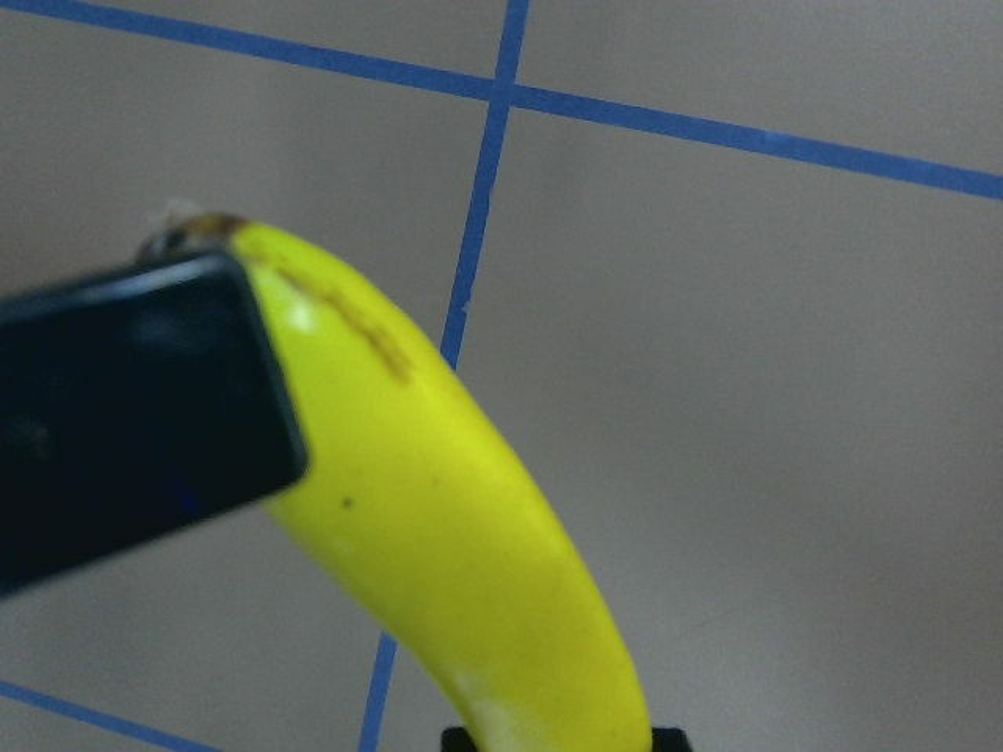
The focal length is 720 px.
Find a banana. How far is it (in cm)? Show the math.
Location: (416, 505)
Opposite edges: (316, 558), (491, 426)
Span in pixels = sqrt((491 - 316)^2 + (558 - 426)^2) = 219 px
Actual span ≈ 3.3 cm
Depth = focal length * actual span / span in pixels = 720 * 3.3 / 219 = 10.8 cm
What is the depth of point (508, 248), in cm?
35.5
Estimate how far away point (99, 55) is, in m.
0.372
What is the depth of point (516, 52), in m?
0.339
